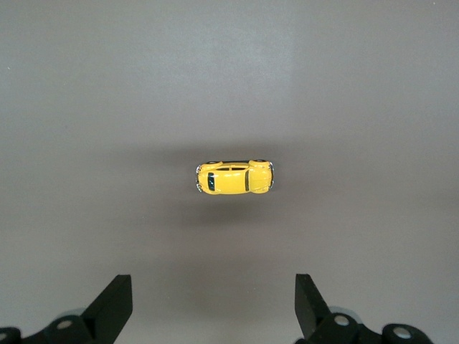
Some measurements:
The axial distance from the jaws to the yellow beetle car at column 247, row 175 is 0.222 m.
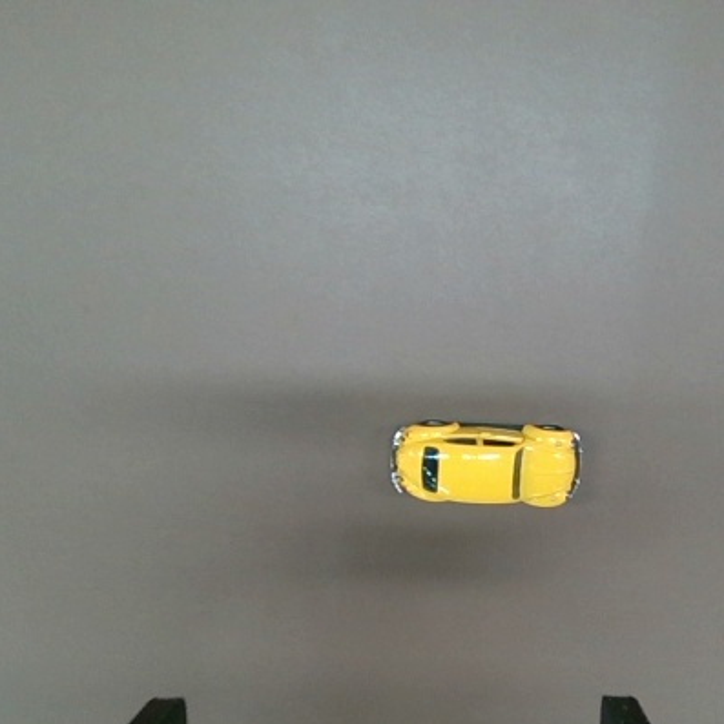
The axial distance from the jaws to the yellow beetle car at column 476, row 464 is 0.236 m.
